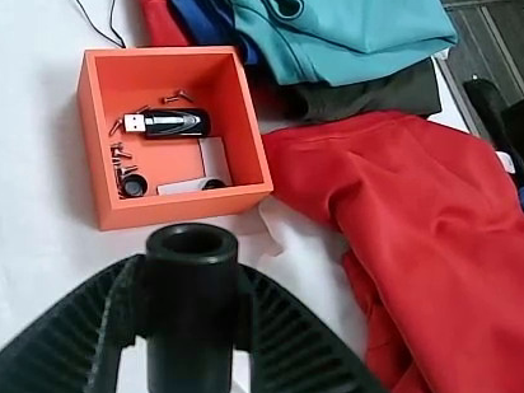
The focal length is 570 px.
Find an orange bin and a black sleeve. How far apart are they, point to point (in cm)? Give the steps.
Orange bin: pixel (173, 134), depth ≈ 38.2 cm
Black sleeve: pixel (191, 324), depth ≈ 13.2 cm
Difference in the image plane ≈ 7.4 cm
Depth difference = 38.2 - 13.2 = 25.0 cm
Distance = √(difference in the image plane² + depth difference²) = √(7.4² + 25.0²) = 26.1 cm
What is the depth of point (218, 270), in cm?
12.9
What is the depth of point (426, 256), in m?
0.327
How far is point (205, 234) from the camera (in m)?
0.144
